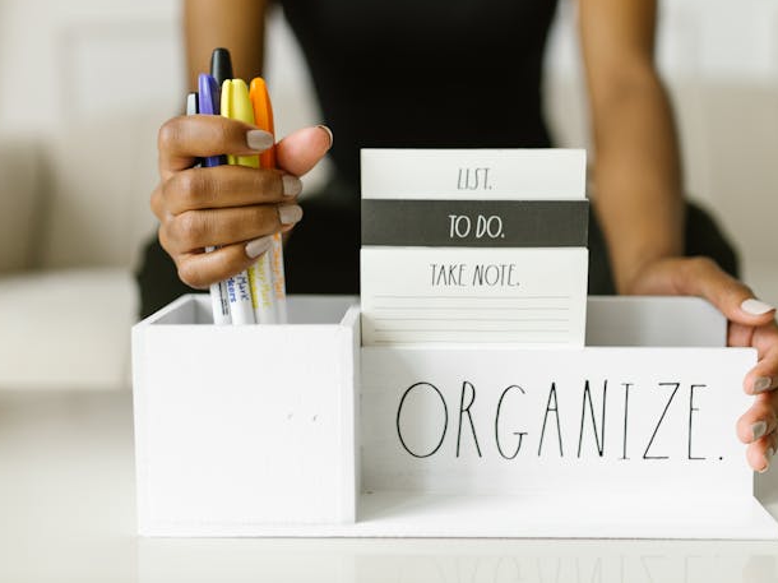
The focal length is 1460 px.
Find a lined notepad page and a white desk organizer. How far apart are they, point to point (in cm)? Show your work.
Lined notepad page: at (473, 246), depth ≈ 68.9 cm
White desk organizer: at (444, 428), depth ≈ 70.5 cm
Gap in the image plane ≈ 8.8 cm
Depth gap = 70.5 - 68.9 = 1.6 cm
Straight-line distance = √(gap in the image plane² + depth gap²) = √(8.8² + 1.6²) = 8.9 cm
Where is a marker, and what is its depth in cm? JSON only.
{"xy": [212, 161], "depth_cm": 68.9}
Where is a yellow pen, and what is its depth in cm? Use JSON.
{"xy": [263, 264], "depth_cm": 69.6}
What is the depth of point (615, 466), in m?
0.707
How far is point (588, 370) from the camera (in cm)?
69.7
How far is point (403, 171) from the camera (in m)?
0.691
